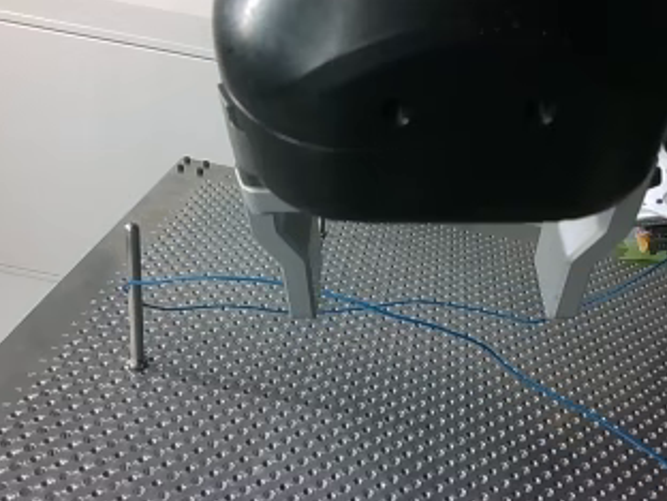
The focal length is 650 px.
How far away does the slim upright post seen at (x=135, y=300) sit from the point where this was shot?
Maybe 607 mm.

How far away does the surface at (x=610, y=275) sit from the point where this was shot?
Maybe 914 mm.

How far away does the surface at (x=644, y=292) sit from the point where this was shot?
Maybe 884 mm.

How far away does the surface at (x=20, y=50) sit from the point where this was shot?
Maybe 1515 mm.

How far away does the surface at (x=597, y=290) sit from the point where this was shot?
Maybe 876 mm.

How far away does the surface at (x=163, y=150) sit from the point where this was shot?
Maybe 1581 mm.

